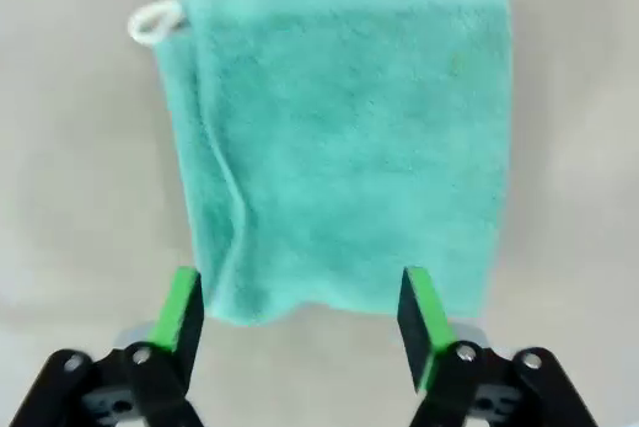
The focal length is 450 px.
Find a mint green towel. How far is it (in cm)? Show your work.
Location: (341, 97)
Edge pixels: (177, 148), (508, 137)
Apparent size = √((508 − 177)² + (148 − 137)²) = 331 px
Real size ≈ 16.7 cm
Distance = focal length × real size / apparent size = 450 × 16.7 / 331 = 22.7 cm
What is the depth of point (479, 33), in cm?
19.0
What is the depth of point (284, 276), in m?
0.23
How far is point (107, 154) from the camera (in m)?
0.25
